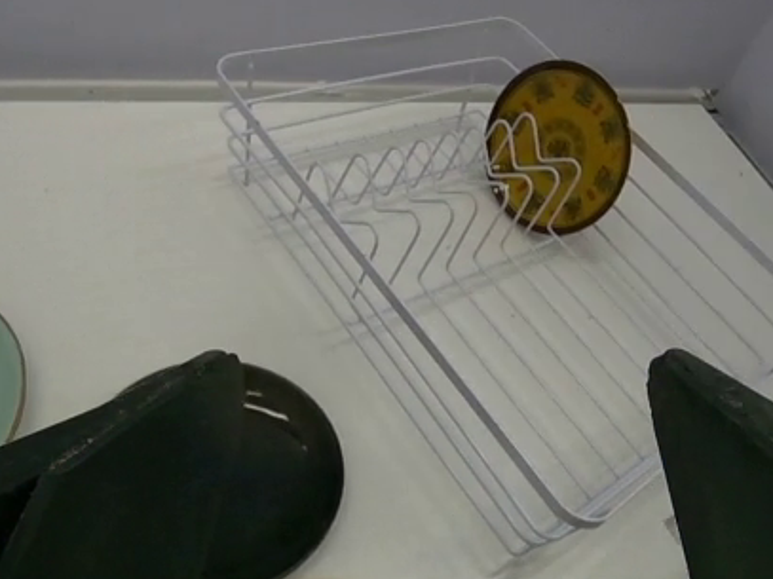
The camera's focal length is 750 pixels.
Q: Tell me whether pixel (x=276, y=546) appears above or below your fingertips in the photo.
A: Below.
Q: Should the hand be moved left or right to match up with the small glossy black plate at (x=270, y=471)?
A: Left.
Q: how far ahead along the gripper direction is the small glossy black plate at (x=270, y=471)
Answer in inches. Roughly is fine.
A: 4 inches.
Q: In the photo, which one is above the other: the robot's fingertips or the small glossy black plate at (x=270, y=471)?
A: The robot's fingertips.
